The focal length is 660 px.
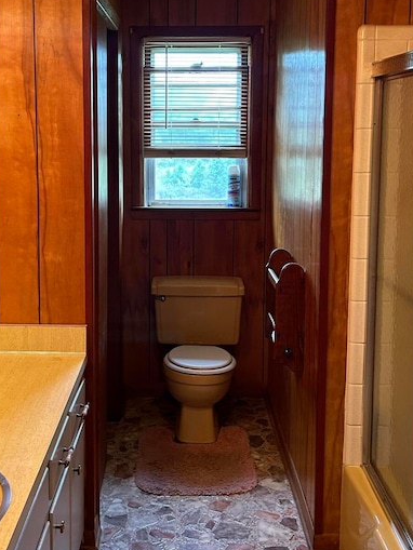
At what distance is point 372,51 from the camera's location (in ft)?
7.43

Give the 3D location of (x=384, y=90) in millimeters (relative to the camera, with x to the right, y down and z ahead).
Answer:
(610, -635, 2249)

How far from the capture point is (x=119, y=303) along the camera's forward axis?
3680 millimetres

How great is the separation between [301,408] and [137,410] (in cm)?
126

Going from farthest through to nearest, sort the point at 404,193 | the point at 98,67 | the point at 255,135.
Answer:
the point at 255,135 → the point at 98,67 → the point at 404,193

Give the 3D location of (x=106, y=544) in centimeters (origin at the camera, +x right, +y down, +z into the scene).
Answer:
(-40, 105, 269)

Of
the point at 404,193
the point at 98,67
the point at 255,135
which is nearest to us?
the point at 404,193

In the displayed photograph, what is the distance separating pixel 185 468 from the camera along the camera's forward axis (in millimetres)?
3276

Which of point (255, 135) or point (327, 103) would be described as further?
point (255, 135)

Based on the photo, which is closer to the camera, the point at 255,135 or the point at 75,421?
the point at 75,421

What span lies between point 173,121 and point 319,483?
82.1 inches

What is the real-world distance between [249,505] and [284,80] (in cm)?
198

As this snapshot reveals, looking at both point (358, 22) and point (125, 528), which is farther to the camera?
point (125, 528)

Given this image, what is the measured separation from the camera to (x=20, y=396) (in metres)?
2.01

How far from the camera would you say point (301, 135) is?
2.78 meters

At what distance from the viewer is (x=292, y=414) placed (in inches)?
123

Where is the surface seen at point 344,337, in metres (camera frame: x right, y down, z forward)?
(0.50, 0.22, 2.48)

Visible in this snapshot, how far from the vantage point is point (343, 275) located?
2.43 meters

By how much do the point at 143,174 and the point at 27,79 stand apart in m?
1.56

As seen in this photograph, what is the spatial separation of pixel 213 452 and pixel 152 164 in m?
1.60

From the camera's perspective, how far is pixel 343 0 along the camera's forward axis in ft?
7.35

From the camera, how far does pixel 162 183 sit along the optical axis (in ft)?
12.5

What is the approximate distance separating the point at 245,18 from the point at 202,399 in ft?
6.76
